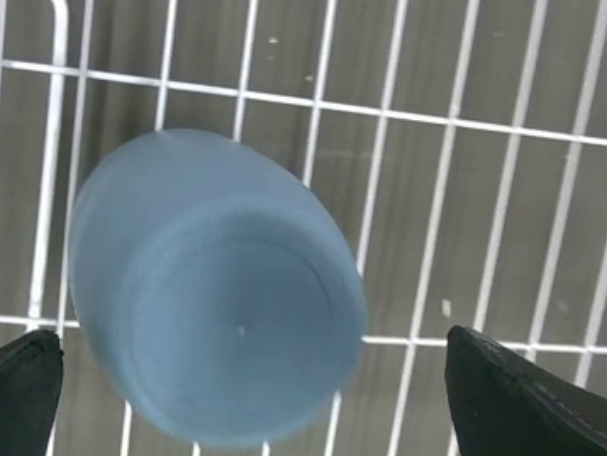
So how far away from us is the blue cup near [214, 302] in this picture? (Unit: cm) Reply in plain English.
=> The blue cup near [214, 302] is at a depth of 13.7cm.
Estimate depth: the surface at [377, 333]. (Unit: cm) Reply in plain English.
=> From the lens, the surface at [377, 333] is about 30.1cm away.
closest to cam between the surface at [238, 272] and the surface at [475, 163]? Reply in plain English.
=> Between the surface at [475, 163] and the surface at [238, 272], the nearer to the camera turns out to be the surface at [238, 272].
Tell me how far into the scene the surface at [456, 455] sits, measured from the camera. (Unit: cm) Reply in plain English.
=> The surface at [456, 455] has a depth from the camera of 32.2cm.
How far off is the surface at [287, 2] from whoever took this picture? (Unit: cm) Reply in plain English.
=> The surface at [287, 2] sits 26.9cm from the camera.
